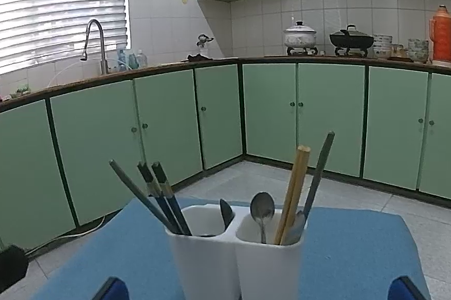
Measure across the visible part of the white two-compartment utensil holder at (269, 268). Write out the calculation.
Actual span ≈ 6.7 cm
Opposite edges: (237, 267), (299, 273)
Span in pixels = sqrt((299 - 237)^2 + (273 - 267)^2) = 62 px
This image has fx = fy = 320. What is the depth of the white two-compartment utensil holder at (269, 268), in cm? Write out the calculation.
Distance = focal length * actual span / span in pixels = 320 * 6.7 / 62 = 34.6 cm
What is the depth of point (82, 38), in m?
1.671
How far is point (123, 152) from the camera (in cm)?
159.6
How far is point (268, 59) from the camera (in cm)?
201.3
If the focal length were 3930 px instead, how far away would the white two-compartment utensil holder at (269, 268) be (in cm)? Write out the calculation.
Distance = focal length * actual span / span in pixels = 3930 * 6.7 / 62 = 424.7 cm
